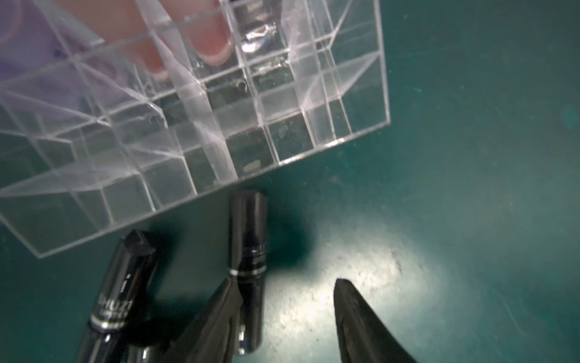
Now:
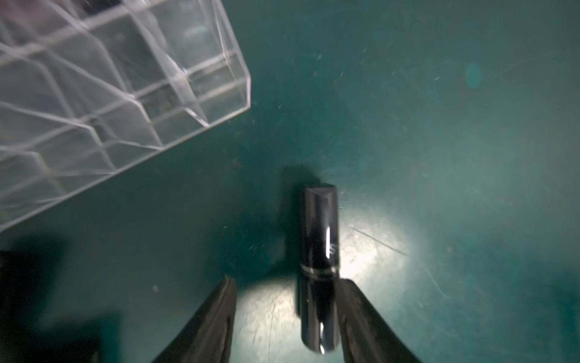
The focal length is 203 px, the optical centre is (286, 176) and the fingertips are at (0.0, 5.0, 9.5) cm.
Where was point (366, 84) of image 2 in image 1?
[461, 118]
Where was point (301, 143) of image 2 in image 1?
[394, 167]
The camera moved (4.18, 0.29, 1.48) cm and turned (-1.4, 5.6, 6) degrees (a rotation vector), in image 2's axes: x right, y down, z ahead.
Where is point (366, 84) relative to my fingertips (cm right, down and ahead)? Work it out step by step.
In image 1: (461, 118)
Lens distortion: small
With the camera's turn undone = (461, 118) rotated by (1.4, -5.6, -6) degrees = (424, 101)
Shift in x = 424 - 366 = 58 px
Pixels from centre = 424 - 286 = 138 px
Depth = (focal length · move right - pixels from centre · move ahead) / shift = (203 · 4.18 - 138 · 1.48) / 58 = (848.54 - 204.24) / 58 = 644.3 / 58 = 11.1 cm
Right of the camera ≈ 4.4 cm
Down from the camera ≈ -4.7 cm
Offset = (right, down, depth) - fingertips = (4.4, -4.7, 11.1) - (0.0, 5.0, 9.5) = (4.4, -9.7, 1.6) cm
Between the fingers? no
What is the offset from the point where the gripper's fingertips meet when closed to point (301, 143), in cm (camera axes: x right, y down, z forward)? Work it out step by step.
In image 1: (394, 167)
Lens distortion: small
With the camera's turn undone = (394, 167) rotated by (1.4, -5.6, -6) degrees = (368, 153)
Shift in x = 368 - 301 = 67 px
Pixels from centre = 368 - 286 = 82 px
Depth = (focal length · move right - pixels from centre · move ahead) / shift = (203 · 4.18 - 82 · 1.48) / 67 = (848.54 - 121.36) / 67 = 727.18 / 67 = 10.9 cm
Right of the camera ≈ 0.8 cm
Down from the camera ≈ -1.6 cm
Offset = (right, down, depth) - fingertips = (0.8, -1.6, 10.9) - (0.0, 5.0, 9.5) = (0.8, -6.6, 1.4) cm
Between the fingers? no
